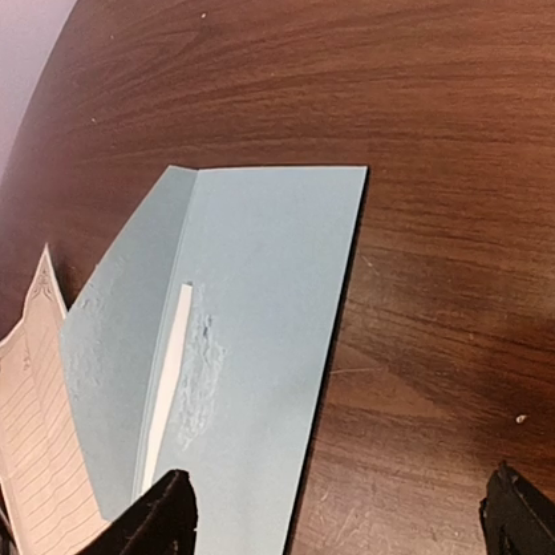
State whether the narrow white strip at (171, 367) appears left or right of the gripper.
left
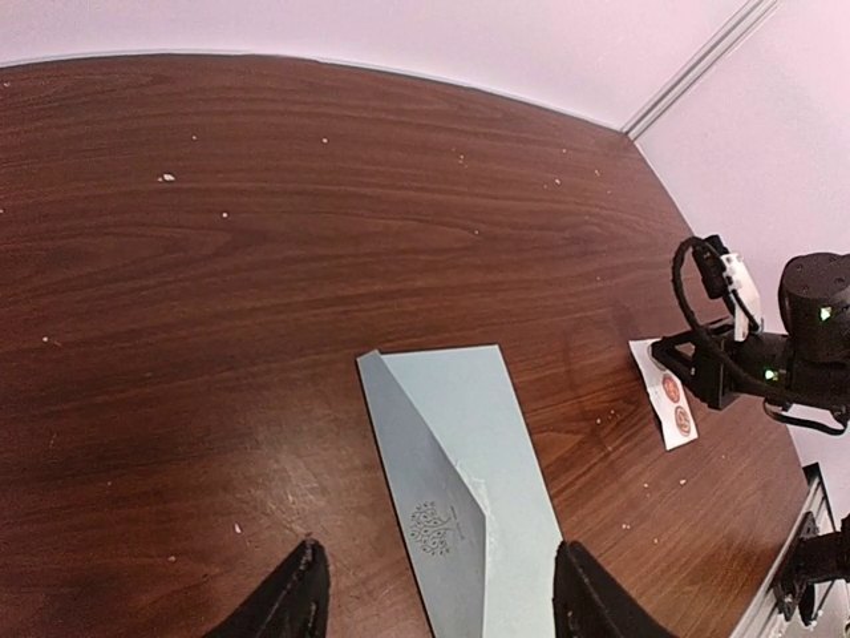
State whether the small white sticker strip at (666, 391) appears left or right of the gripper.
right
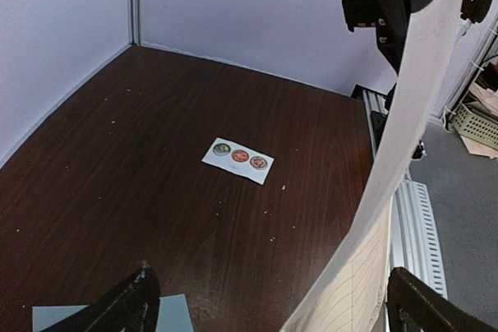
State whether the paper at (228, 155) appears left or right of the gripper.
left
